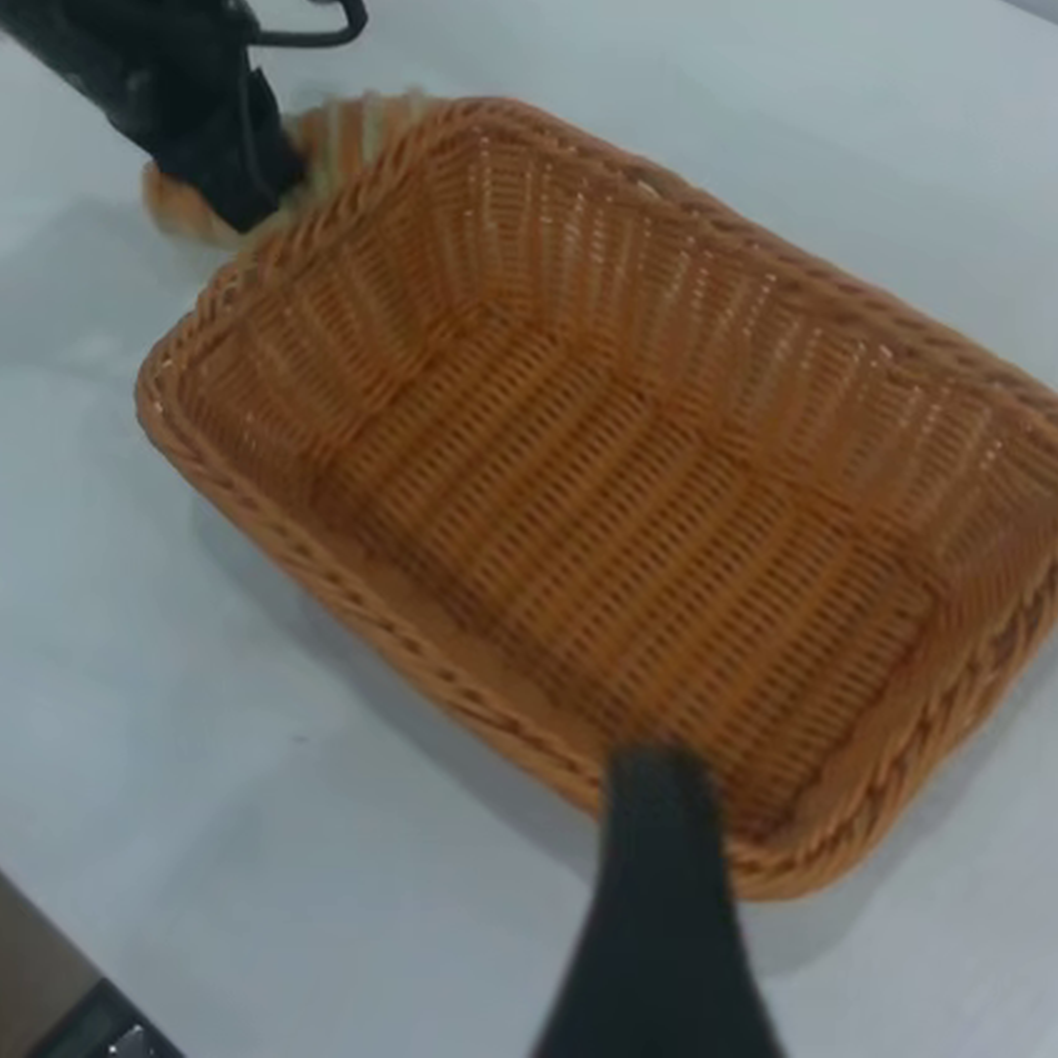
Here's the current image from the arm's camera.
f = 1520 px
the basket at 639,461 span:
30 cm
